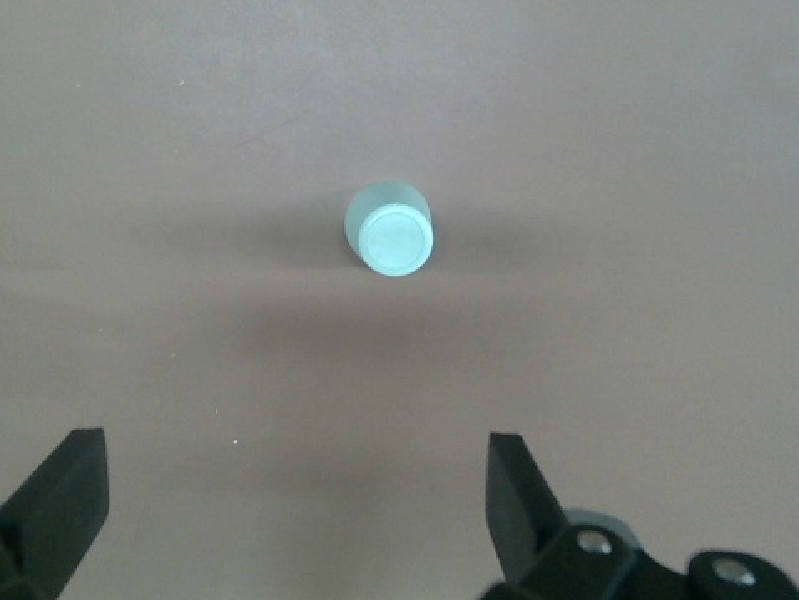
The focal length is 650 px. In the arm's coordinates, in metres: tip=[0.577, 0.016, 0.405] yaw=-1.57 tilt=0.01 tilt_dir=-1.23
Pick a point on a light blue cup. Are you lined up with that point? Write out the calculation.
Light blue cup: pixel (388, 218)
Where the gripper would land: (327, 228)
Gap right in the image ≈ 0.047 m
Gap up in the image ≈ 0.019 m
Image right, in the arm's axes = (cos(yaw), sin(yaw)) = (cos(-1.57), sin(-1.57)) = (0.001, -1.000)
Image up, in the arm's axes = (-sin(yaw), cos(yaw)) = (1.000, 0.001)
Move = gap right * image right + gap up * image up = 0.047 * (0.001, -1.000) + 0.019 * (1.000, 0.001) = (0.019, -0.047) m
Goal = tip + move = (0.577, 0.016) + (0.019, -0.047) = (0.596, -0.031) m
Length of the move = sqrt(0.019^2 + (-0.047)^2) = 0.051 m
Lined up (within 0.02 m)? 0.051 >= 0.02, so no
